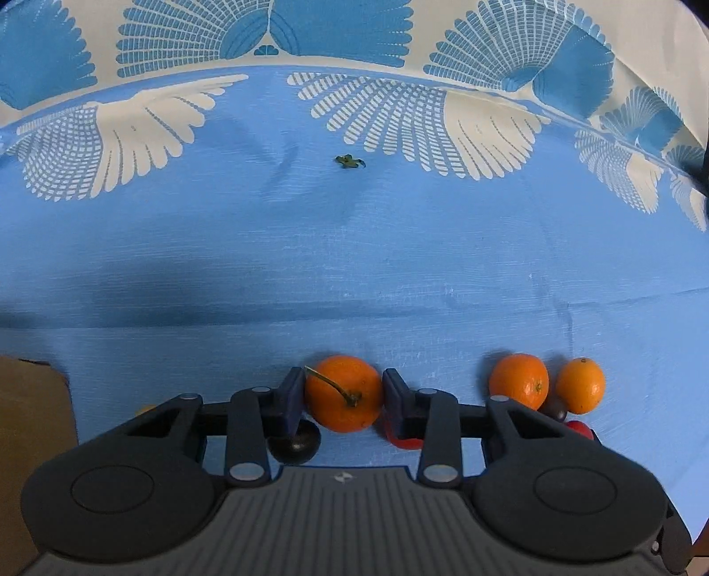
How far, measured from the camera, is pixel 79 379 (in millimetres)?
146

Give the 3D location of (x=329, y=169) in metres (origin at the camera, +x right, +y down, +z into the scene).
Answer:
(-0.011, -0.086, 0.211)

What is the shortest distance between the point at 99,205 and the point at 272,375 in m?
0.175

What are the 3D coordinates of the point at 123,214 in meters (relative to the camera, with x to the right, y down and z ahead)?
(-0.150, -0.055, 0.181)

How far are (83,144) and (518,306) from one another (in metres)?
0.365

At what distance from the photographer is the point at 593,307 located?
212 mm

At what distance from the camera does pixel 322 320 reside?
7.03 inches

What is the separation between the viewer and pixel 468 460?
160 millimetres

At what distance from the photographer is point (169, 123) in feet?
0.655

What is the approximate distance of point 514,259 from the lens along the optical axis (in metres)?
0.212

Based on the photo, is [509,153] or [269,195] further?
[509,153]

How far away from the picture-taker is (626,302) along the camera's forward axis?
0.728ft

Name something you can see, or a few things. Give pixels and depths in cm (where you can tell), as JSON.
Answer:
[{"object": "red tomato", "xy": [401, 439]}, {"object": "dark fruit", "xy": [295, 445], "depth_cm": 13.2}, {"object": "blue cloth", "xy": [355, 248], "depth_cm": 19.5}, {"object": "small green stem scrap", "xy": [349, 162], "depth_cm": 21.5}, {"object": "stemmed orange", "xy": [344, 392], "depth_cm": 13.2}, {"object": "brown cardboard box", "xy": [31, 443]}]

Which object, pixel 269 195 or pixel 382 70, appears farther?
pixel 382 70

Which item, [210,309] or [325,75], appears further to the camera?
[325,75]

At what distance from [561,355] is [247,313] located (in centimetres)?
20.8

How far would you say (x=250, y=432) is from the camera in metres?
0.075

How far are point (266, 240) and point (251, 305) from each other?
0.040 metres
